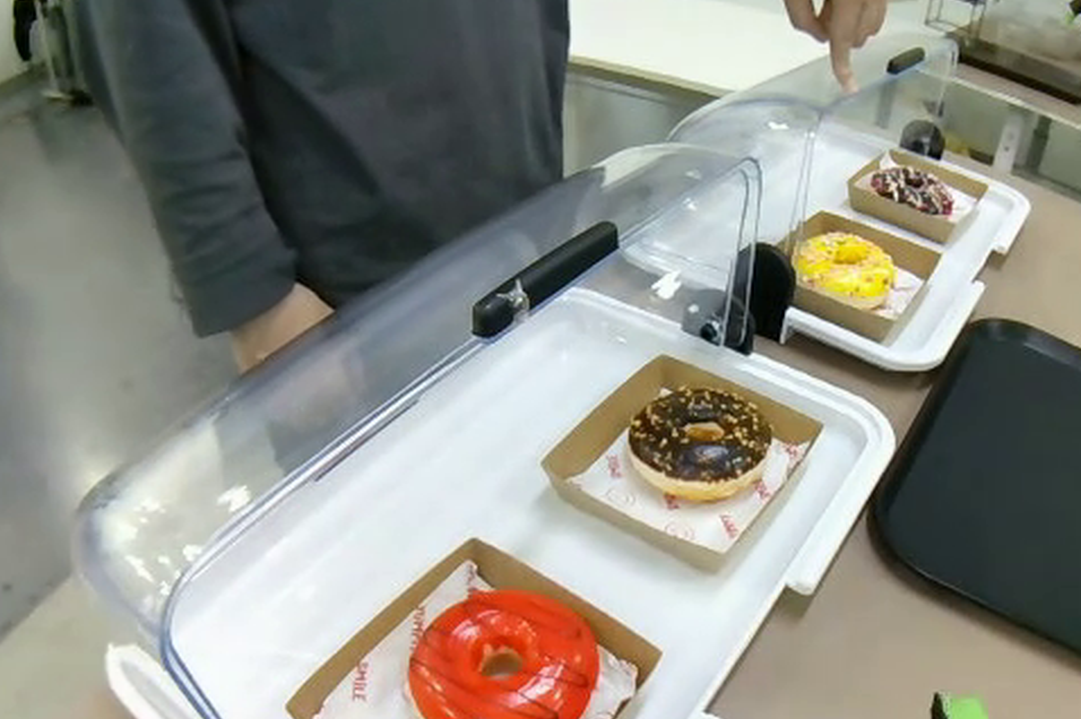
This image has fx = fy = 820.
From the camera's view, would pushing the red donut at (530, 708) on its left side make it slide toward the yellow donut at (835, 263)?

yes

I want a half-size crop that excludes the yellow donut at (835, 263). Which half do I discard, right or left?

right

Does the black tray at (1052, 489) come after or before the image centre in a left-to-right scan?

after

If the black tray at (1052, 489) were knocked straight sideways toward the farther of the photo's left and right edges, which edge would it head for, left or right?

left

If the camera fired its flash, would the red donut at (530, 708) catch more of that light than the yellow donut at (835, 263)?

yes

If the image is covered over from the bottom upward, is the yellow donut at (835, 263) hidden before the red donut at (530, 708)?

no

